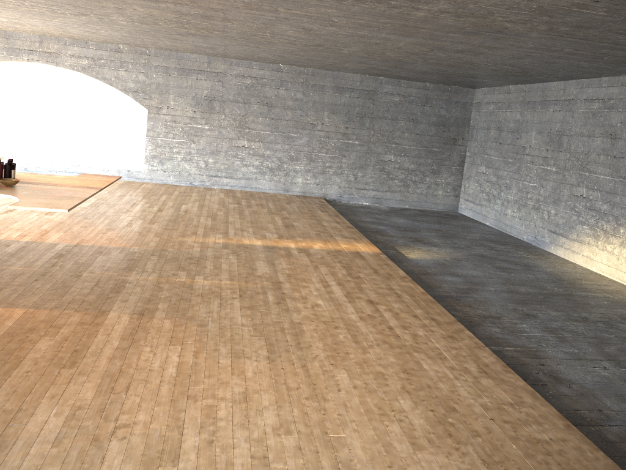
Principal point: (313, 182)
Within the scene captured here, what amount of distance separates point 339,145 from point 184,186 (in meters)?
3.15

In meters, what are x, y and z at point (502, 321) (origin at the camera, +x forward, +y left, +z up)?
(4.82, -1.69, -1.24)

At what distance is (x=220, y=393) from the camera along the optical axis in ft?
9.60

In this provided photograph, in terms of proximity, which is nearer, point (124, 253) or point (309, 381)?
point (309, 381)

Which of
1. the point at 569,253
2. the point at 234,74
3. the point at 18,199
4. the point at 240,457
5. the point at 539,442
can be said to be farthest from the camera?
the point at 234,74

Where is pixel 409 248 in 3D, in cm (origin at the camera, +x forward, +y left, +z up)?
(743, -133, -90)

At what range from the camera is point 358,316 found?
4.32 metres

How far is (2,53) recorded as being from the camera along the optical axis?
9.69 m

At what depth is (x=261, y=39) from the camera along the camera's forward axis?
286 inches

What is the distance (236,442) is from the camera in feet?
8.21

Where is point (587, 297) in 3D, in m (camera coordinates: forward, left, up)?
(5.92, -3.02, -1.26)

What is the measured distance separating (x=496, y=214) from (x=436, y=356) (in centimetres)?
668

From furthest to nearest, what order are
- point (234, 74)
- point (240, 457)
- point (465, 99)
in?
1. point (465, 99)
2. point (234, 74)
3. point (240, 457)

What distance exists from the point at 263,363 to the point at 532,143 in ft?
23.2

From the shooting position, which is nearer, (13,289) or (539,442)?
(539,442)

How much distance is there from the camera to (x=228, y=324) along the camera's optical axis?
3.88 meters

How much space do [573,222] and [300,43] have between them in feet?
15.2

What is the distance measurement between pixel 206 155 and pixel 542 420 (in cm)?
841

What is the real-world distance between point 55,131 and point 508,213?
8.53 meters

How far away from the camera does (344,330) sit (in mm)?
3998

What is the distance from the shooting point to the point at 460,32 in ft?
17.3

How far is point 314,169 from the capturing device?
1086 cm

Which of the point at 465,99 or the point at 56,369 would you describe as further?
the point at 465,99
